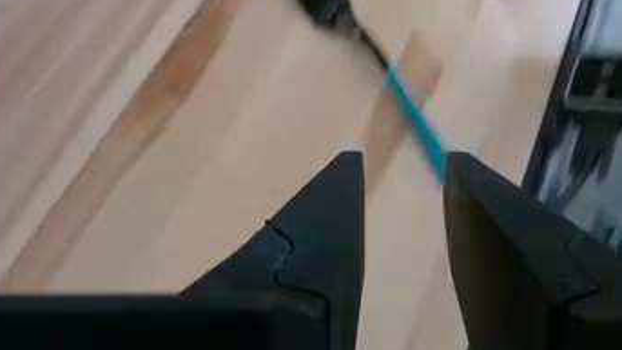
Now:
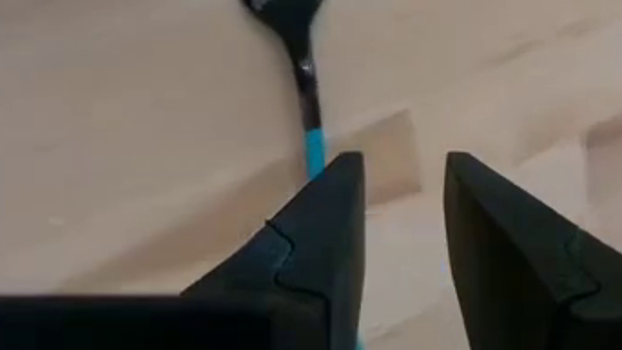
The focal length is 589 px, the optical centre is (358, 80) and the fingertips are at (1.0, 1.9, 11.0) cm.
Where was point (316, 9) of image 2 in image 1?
[350, 5]
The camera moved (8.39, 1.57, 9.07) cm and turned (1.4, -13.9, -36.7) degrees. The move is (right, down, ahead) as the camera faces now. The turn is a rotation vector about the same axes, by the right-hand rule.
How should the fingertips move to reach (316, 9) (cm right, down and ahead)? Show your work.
In image 1: (350, 5)
Lens distortion: small
With the camera's turn undone = (350, 5) rotated by (-1.4, 13.9, 36.7) degrees = (529, 72)
Disparity in x = 529 - 316 = 213 px
Pixels from centre = 529 - 358 = 171 px
Depth = (focal length × move right - pixels from centre × move ahead) / disparity = (589 × 8.39 - 171 × 9.07) / 213 = (4941.71 - 1550.97) / 213 = 3390.74 / 213 = 15.9 cm
Right of the camera = (x - centre x) × depth / focal length = (316 - 358) × 15.9 / 589 = -1.1 cm
Down from the camera = (y - centre y) × depth / focal length = (9 - 80) × 15.9 / 589 = -1.9 cm
From the fingertips = (right, down, depth) - fingertips = (-1.1, -1.9, 15.9) - (1.0, 1.9, 11.0) = (-2.1, -3.8, 4.9) cm
Between the fingers? no
